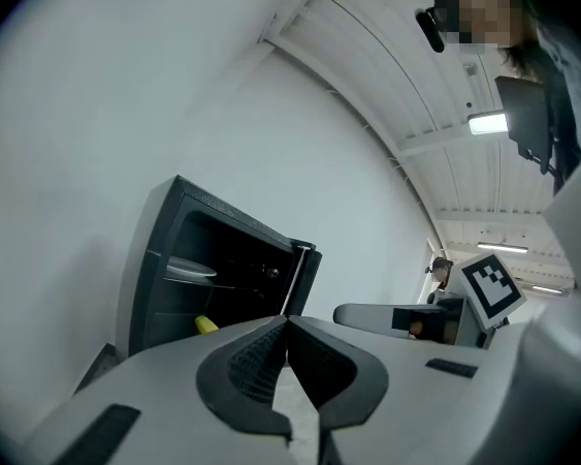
Say the depth of point [303, 172]. Measure in millimeters. 1155 mm
Say the depth of the corn near [205, 326]. Measure in millimeters. 407 mm
Say the depth of point [346, 166]. Measure in millimeters. 1385 mm
Say the depth of point [308, 171]. Measure in millimeters. 1174 mm
Say the depth of point [147, 290]. Measure in millimeters. 158 mm
Say the depth of point [290, 215]. Measure in millimeters. 1111 mm
Point [280, 217] is how far from the camera? Measure in millimeters. 1072 mm
How far away from the viewer does point [173, 163] sit? Measure in millimeters. 706 mm
